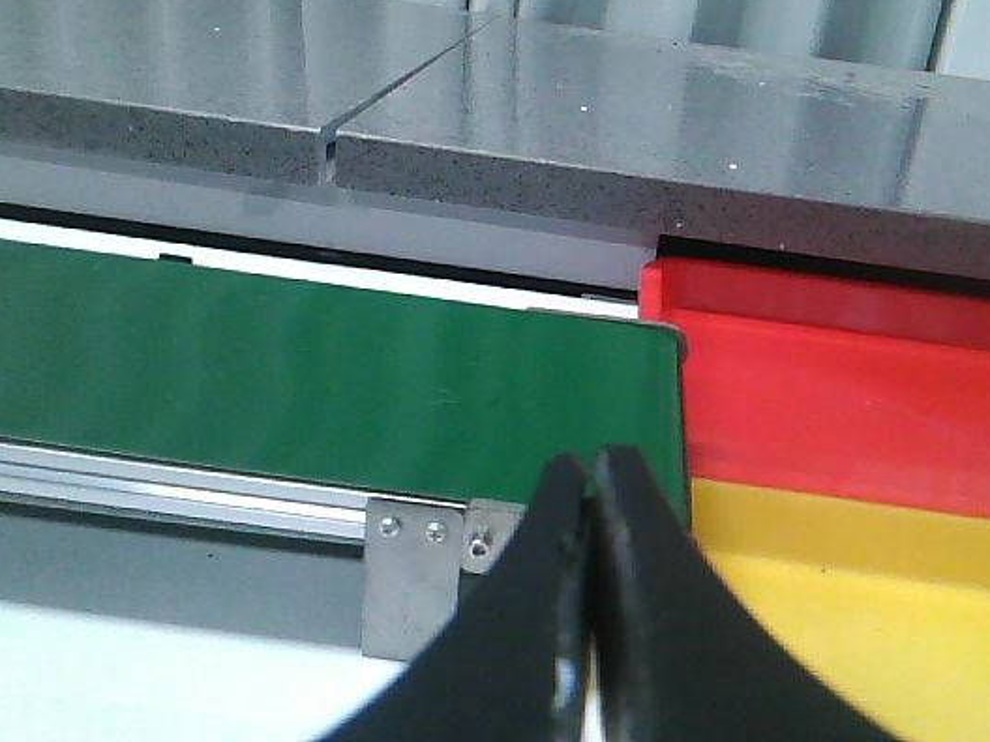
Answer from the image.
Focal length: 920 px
Need to align with the yellow tray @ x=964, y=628: what's my horizontal and vertical correction?
(A) 15 cm left, 20 cm down (B) 15 cm right, 20 cm down (C) 15 cm left, 20 cm up (D) 15 cm right, 20 cm up
B
